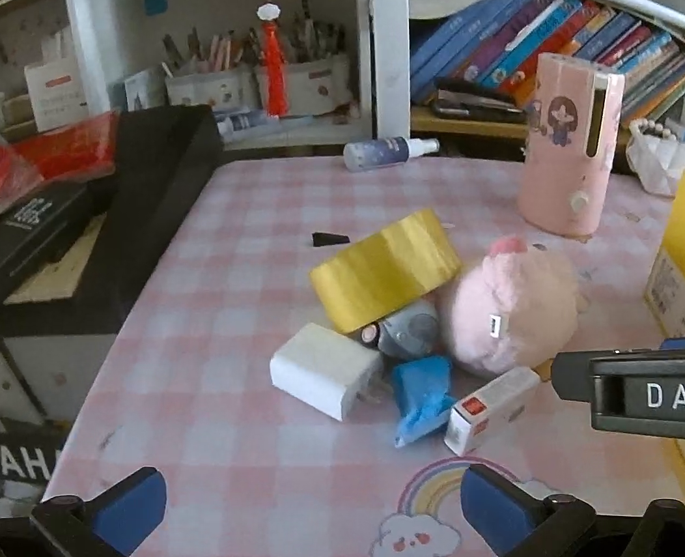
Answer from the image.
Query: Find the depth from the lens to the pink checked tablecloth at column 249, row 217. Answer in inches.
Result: Roughly 18.5 in.
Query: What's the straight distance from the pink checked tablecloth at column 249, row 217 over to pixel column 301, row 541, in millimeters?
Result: Looks like 330 mm.
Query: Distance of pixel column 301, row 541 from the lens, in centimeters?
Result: Roughly 20.3 cm from the viewpoint.
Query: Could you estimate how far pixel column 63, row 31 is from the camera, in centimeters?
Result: It's roughly 59.3 cm from the lens.
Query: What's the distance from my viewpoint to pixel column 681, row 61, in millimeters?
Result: Pixel column 681, row 61 sits about 560 mm away.
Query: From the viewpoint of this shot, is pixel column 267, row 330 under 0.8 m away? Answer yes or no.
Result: yes
